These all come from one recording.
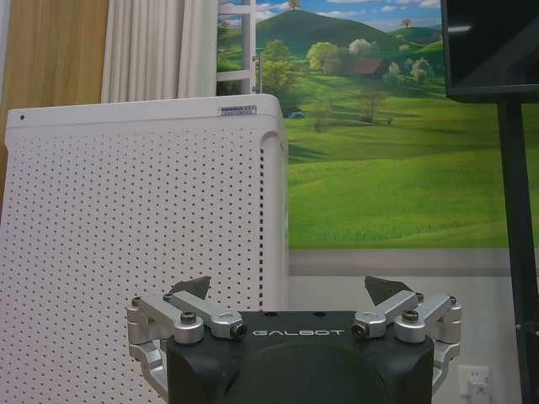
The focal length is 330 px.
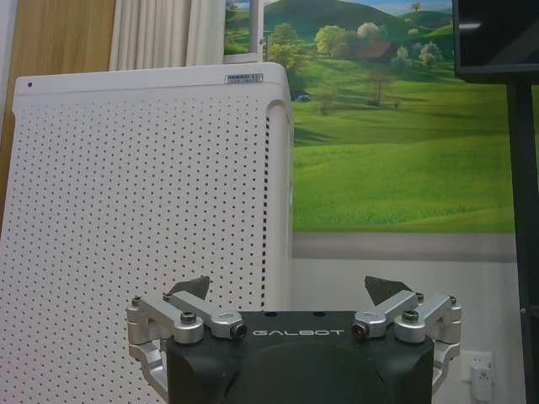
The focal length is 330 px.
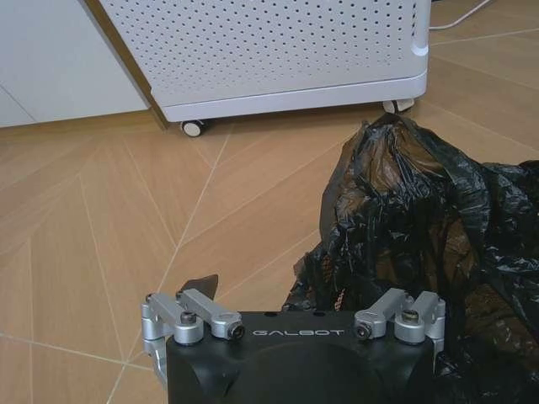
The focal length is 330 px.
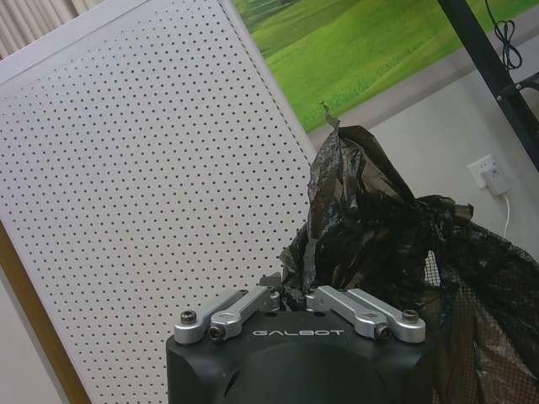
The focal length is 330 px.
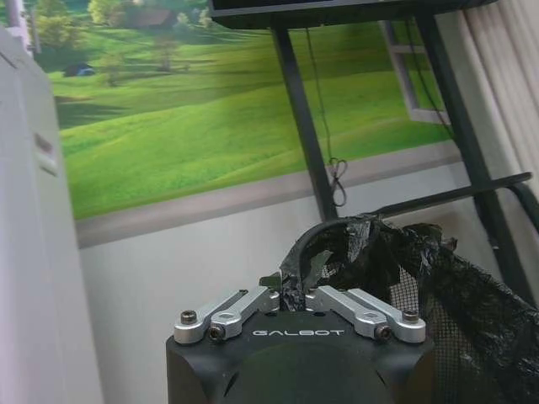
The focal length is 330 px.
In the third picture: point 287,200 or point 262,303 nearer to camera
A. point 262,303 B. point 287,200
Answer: A. point 262,303
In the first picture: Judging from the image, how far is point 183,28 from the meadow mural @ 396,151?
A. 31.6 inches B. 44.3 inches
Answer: A. 31.6 inches
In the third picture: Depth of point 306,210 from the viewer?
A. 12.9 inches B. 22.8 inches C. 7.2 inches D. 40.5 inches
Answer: B. 22.8 inches
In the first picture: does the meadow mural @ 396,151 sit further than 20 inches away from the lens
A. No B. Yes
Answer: B. Yes
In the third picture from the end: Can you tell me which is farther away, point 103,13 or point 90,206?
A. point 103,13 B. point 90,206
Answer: B. point 90,206
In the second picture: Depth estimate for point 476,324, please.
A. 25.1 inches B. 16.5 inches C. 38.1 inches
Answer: C. 38.1 inches
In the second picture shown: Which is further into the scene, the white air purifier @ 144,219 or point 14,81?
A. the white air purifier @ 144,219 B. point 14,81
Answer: B. point 14,81
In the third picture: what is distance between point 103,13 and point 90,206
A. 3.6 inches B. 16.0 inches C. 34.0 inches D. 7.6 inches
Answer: B. 16.0 inches
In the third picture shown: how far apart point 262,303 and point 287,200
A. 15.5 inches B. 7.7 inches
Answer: B. 7.7 inches
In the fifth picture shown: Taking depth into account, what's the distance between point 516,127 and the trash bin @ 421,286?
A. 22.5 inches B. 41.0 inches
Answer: B. 41.0 inches
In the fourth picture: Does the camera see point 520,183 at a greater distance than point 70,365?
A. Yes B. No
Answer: A. Yes
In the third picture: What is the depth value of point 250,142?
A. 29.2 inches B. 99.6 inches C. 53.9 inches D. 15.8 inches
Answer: A. 29.2 inches
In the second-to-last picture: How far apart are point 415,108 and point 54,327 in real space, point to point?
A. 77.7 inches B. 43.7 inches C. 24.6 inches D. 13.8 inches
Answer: B. 43.7 inches
